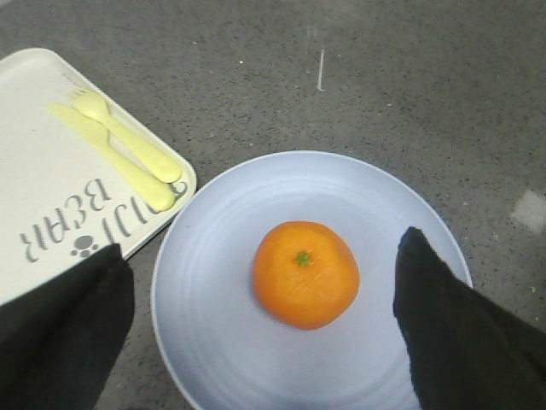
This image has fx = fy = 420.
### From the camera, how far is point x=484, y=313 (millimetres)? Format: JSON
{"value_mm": 77}

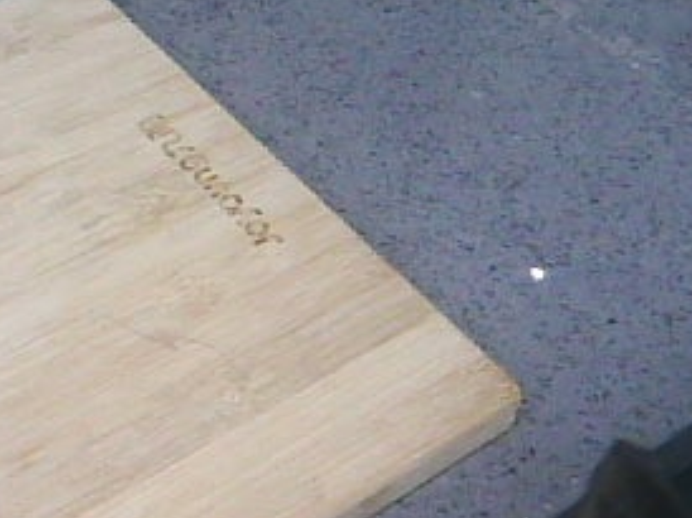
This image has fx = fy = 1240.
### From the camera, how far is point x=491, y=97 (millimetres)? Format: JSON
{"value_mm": 453}

